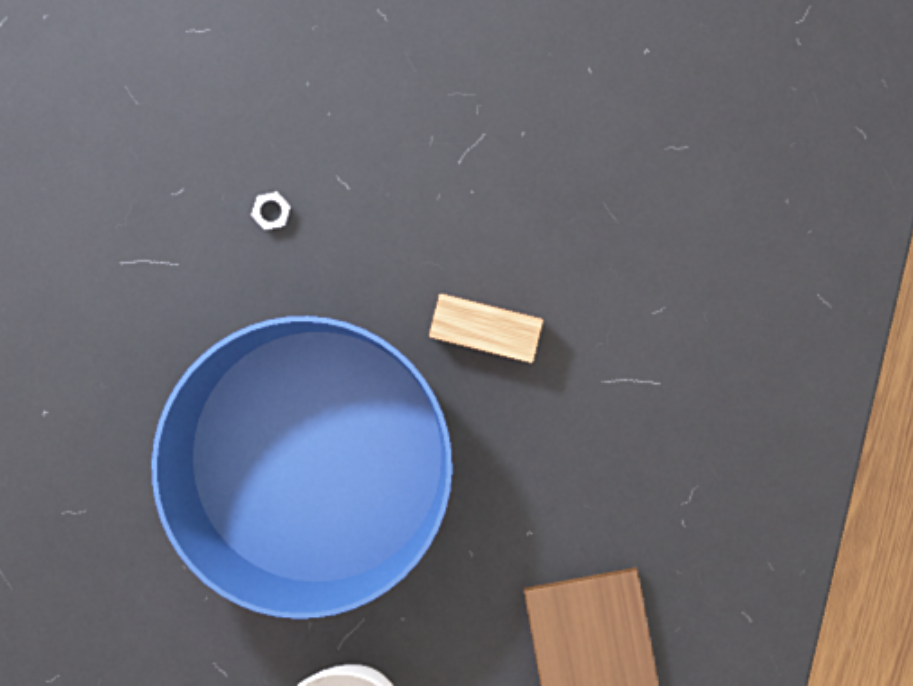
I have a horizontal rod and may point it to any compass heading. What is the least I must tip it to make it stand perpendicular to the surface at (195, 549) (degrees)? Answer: 5
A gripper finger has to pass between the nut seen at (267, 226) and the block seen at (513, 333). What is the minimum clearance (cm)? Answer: 8.0
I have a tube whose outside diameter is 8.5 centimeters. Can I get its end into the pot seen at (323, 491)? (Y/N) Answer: Y.
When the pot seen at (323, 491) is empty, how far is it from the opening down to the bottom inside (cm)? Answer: 5.1
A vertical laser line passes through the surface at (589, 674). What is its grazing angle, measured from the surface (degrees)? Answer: 90
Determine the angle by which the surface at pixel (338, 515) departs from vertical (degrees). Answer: 90
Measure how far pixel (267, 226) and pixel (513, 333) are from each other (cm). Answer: 12.6
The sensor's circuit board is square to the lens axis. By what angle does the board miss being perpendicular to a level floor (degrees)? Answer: 88
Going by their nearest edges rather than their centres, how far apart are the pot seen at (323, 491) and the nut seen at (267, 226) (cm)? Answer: 4.7
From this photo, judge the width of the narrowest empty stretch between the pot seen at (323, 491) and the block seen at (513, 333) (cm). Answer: 1.5
